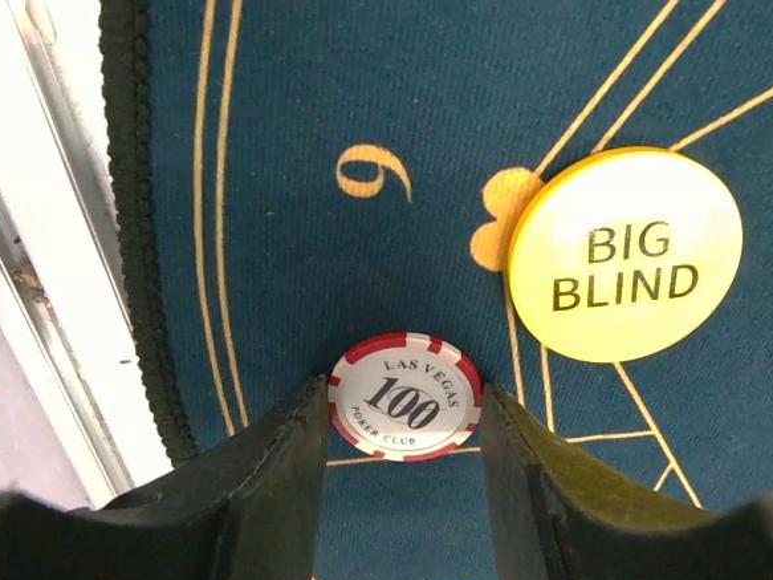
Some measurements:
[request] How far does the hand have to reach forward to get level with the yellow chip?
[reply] 1.0 cm.
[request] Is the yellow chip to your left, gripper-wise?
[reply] No.
